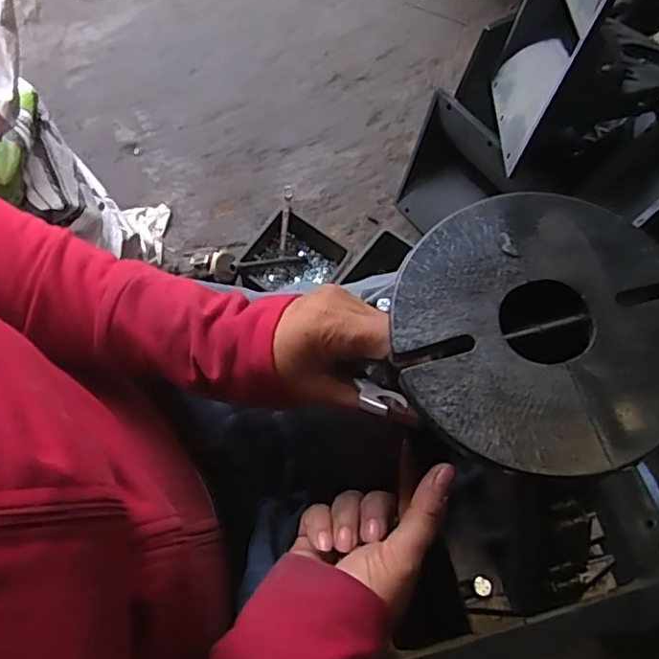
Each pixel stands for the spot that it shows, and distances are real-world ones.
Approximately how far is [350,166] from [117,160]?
40.6 cm

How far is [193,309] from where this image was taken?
0.351 metres

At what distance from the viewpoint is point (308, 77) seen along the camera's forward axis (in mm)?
1133

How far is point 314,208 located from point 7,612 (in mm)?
893

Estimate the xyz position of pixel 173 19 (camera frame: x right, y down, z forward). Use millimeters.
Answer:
(-302, -601, 1180)

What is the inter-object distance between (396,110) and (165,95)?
42.5cm

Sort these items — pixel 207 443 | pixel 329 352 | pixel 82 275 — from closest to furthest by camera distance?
pixel 329 352 < pixel 82 275 < pixel 207 443

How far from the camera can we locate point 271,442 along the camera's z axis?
1.461 feet

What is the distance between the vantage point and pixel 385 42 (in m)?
1.179

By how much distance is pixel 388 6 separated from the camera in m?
1.225

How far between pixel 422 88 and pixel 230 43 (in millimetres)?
380

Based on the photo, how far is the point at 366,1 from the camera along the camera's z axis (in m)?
1.223

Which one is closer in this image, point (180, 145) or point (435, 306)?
point (435, 306)

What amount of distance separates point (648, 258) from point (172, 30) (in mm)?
1161

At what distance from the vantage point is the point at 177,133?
1065mm

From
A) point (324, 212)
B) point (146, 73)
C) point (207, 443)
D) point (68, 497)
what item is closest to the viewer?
point (68, 497)

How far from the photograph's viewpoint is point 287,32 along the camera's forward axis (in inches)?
46.54

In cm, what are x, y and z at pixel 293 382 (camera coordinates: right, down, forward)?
(-2.0, 2.9, 32.6)

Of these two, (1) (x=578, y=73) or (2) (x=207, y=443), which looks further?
(1) (x=578, y=73)

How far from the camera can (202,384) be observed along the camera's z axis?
34.7cm

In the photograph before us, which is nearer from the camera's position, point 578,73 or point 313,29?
point 578,73

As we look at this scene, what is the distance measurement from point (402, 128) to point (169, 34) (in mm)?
487

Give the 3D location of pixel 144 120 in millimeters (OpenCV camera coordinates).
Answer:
(-330, -373, 1079)
